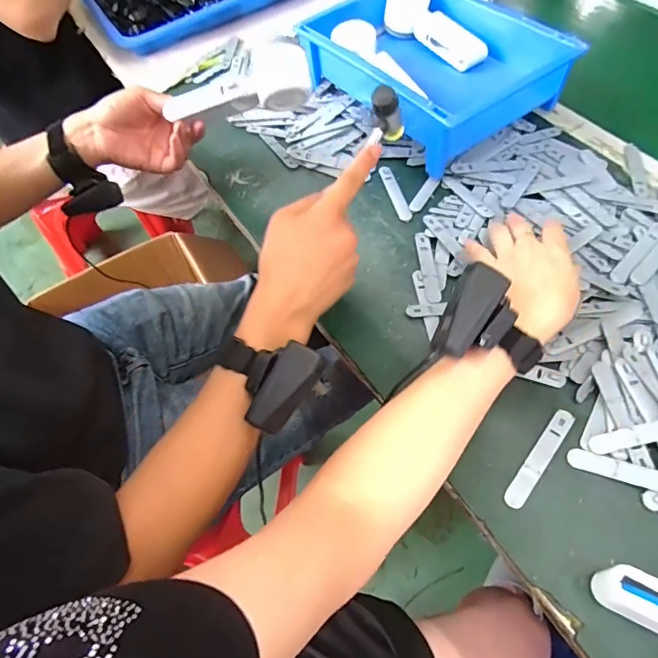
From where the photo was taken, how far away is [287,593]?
0.254 m

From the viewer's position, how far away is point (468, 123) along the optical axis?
505 mm

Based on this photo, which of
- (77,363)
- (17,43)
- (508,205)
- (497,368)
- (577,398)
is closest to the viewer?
(497,368)

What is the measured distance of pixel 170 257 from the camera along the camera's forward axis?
3.961 ft

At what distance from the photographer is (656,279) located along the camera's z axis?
1.436ft

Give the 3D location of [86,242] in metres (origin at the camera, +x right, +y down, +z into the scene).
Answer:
(-0.830, -0.294, 1.572)

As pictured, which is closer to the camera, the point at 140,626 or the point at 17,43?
the point at 140,626

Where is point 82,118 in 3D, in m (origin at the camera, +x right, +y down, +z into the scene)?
(-0.290, -0.247, 0.540)

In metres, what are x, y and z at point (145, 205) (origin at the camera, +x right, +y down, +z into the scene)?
(-0.441, -0.298, 1.108)

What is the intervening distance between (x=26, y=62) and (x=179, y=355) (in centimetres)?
64.5

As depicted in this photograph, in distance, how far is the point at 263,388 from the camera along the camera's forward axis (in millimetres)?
341

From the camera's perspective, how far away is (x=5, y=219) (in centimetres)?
56.0

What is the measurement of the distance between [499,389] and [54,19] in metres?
0.826

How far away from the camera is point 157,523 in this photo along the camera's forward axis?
0.315 metres

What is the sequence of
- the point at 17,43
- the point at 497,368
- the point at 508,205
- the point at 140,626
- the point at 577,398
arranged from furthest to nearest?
the point at 17,43, the point at 508,205, the point at 577,398, the point at 497,368, the point at 140,626

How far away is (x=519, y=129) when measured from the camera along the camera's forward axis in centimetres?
58.8

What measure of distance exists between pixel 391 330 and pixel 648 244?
270 millimetres

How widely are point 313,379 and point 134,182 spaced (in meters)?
0.887

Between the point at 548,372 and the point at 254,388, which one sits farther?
the point at 548,372

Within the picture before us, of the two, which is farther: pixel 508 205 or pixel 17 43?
pixel 17 43

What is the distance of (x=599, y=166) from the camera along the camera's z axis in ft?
1.770

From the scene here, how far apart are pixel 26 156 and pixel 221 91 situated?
0.800 feet

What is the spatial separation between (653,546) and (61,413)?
52.0 centimetres
